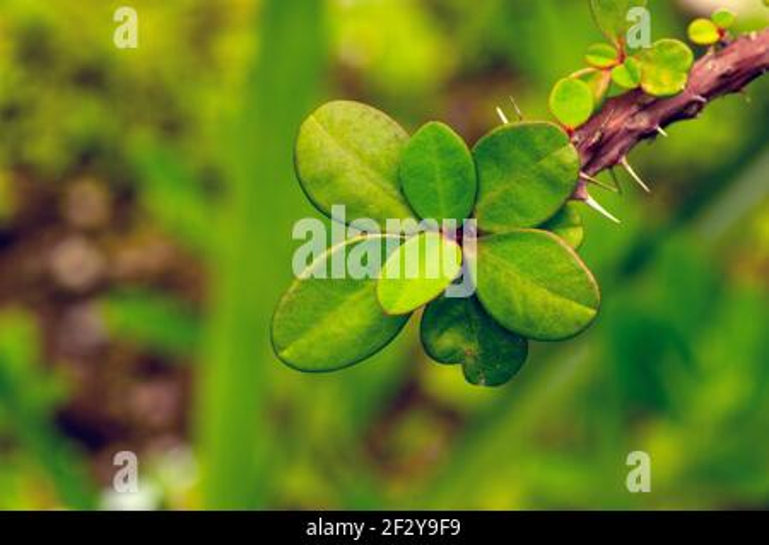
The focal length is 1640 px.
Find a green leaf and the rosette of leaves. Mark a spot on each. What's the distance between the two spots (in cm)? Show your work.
Green leaf: at (335, 311), depth ~ 32.6 cm
Rosette of leaves: at (440, 190), depth ~ 32.5 cm
Difference in the image plane ~ 3.2 cm
Depth difference = 32.6 - 32.5 = 0.1 cm
Distance = sqrt(difference in the image plane**2 + depth difference**2) = sqrt(3.2**2 + 0.1**2) = 3.2 cm
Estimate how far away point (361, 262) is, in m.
0.324
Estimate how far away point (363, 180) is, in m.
0.331
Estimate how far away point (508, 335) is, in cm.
33.3
